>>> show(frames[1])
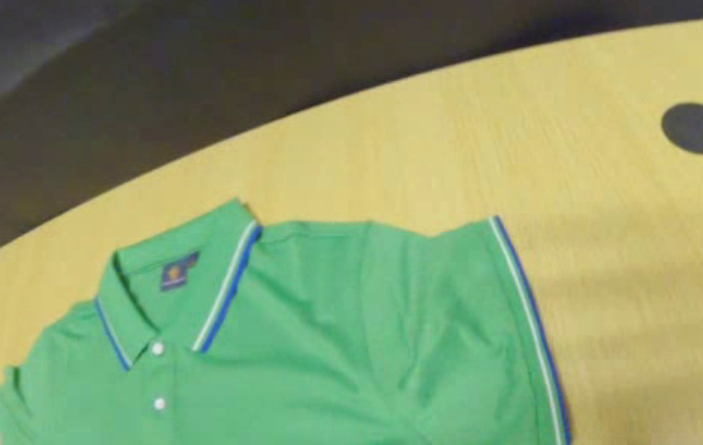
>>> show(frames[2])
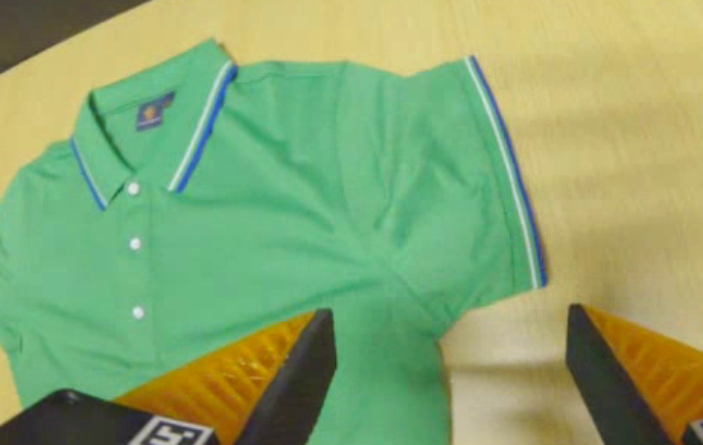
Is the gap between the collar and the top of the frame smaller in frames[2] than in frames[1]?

yes

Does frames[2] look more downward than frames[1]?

yes

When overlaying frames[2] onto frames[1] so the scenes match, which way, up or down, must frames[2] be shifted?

down

